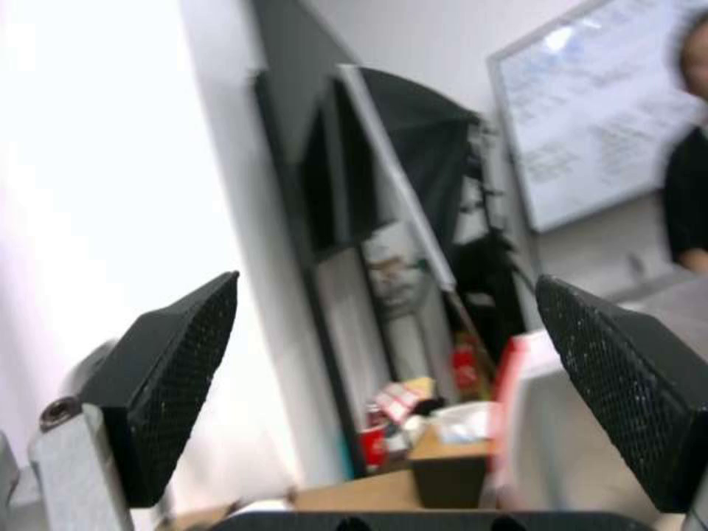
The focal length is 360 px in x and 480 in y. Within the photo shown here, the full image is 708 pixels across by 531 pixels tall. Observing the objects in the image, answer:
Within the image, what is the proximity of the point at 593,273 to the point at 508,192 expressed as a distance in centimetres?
65.1

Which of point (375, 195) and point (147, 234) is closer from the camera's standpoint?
point (147, 234)

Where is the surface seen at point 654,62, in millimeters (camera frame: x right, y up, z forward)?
(1634, 848, 1918)

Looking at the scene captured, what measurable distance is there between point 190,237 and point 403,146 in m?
0.698

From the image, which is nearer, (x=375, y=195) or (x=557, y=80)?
(x=375, y=195)

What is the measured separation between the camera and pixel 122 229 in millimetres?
911

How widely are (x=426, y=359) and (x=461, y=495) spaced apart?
48.54 inches

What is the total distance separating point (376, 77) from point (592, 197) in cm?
163.5

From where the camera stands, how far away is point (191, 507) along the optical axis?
999 millimetres

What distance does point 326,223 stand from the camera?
93.4 centimetres

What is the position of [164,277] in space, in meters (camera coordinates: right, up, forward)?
(-0.484, -0.017, 0.898)

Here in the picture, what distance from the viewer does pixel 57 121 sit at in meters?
0.916

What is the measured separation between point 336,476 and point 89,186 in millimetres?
895

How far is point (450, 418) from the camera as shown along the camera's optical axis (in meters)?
0.672

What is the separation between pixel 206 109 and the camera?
32.75 inches

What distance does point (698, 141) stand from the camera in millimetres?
1319

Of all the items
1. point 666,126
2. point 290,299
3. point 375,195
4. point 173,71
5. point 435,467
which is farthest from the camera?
point 666,126

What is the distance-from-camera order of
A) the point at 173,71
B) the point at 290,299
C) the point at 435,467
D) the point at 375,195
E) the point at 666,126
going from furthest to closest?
1. the point at 666,126
2. the point at 375,195
3. the point at 290,299
4. the point at 173,71
5. the point at 435,467

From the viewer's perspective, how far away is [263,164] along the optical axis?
996 millimetres

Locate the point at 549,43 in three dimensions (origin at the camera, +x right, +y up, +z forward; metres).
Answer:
(1.129, 0.985, 2.051)

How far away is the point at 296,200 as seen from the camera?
83.1 cm

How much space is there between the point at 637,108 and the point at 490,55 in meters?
0.861

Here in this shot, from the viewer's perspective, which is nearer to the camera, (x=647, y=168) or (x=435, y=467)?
(x=435, y=467)
